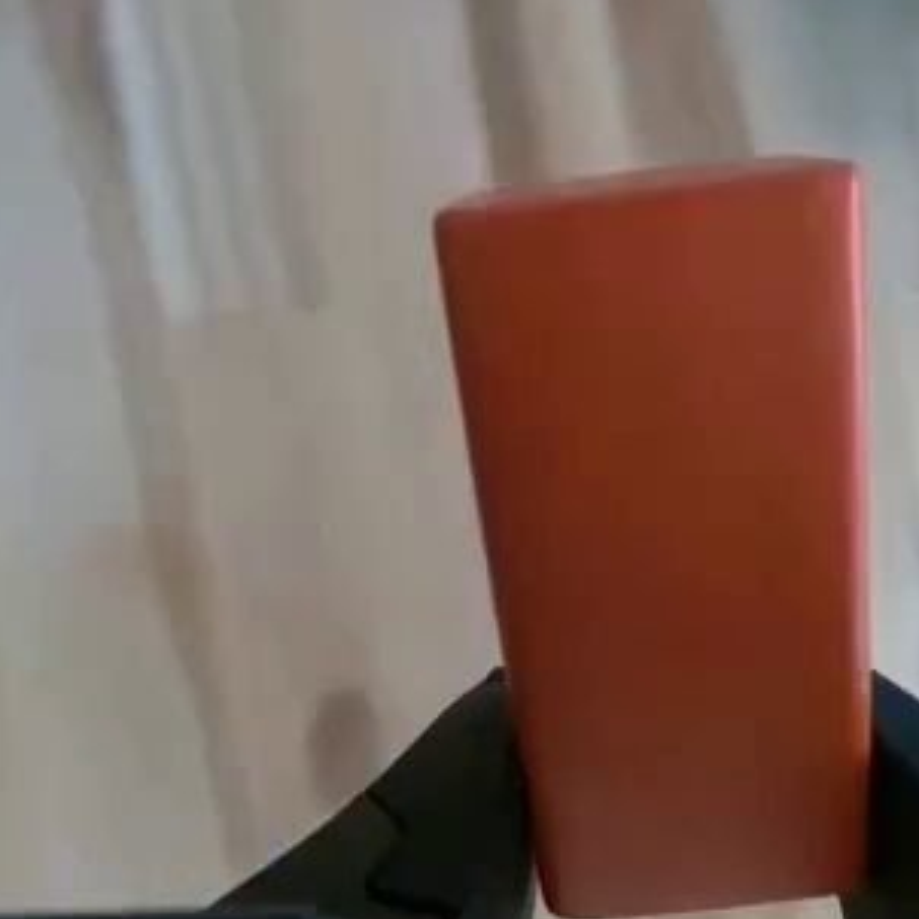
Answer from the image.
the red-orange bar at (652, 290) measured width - 1.2 in.
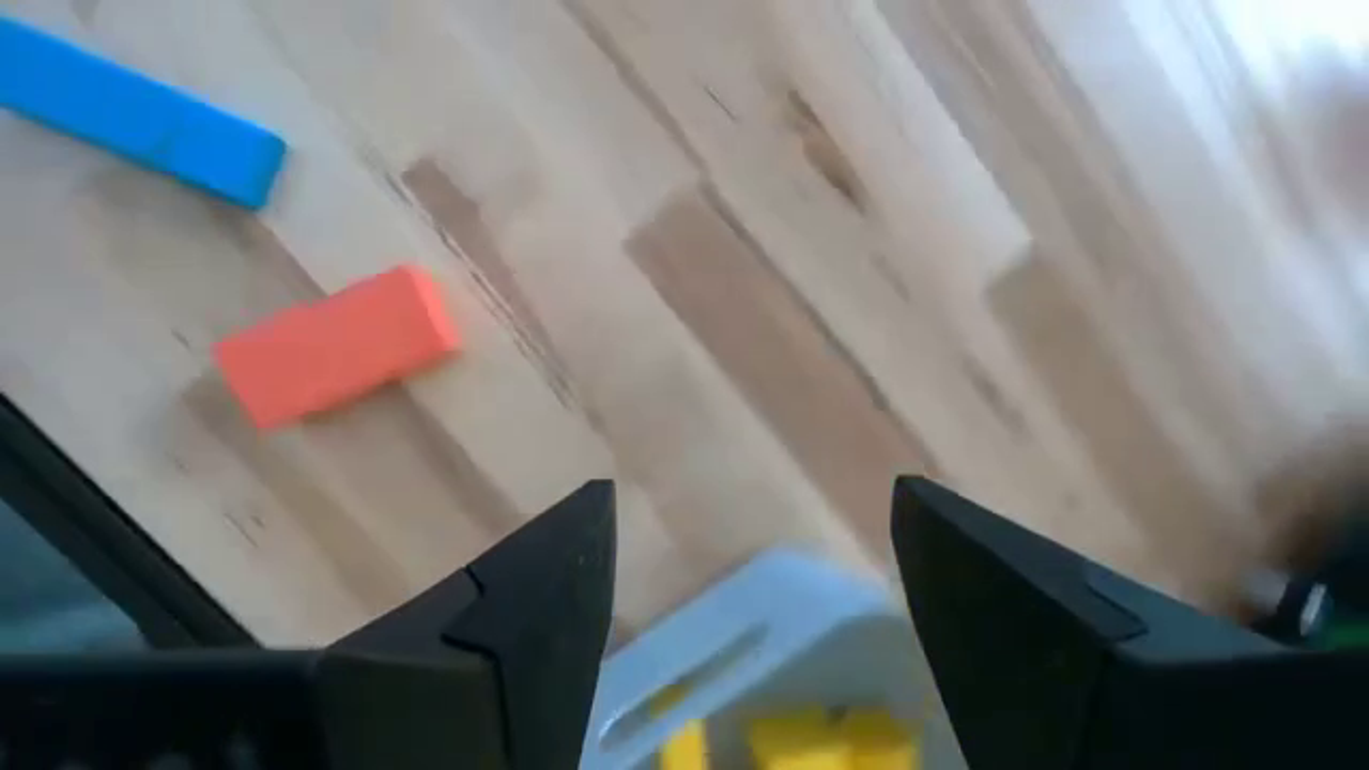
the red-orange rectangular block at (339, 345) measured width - 1.2 in.
